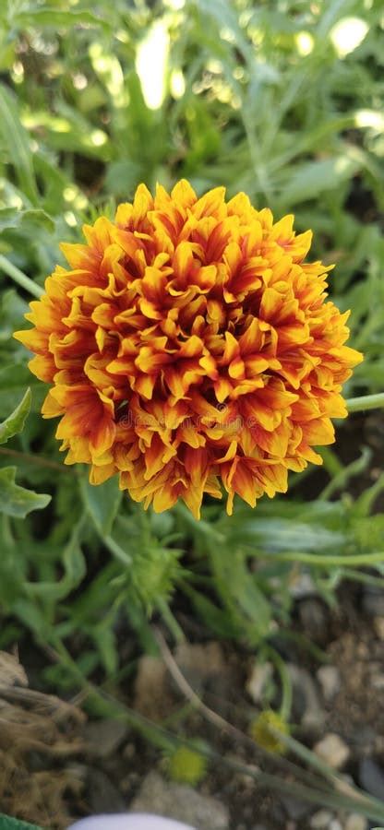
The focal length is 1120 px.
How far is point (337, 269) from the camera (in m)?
0.331
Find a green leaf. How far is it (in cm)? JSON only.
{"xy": [287, 535], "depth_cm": 25.9}
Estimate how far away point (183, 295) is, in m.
0.186
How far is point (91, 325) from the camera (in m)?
0.188
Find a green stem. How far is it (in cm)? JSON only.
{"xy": [283, 681], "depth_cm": 28.6}
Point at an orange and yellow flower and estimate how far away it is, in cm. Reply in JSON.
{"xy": [192, 349], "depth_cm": 18.5}
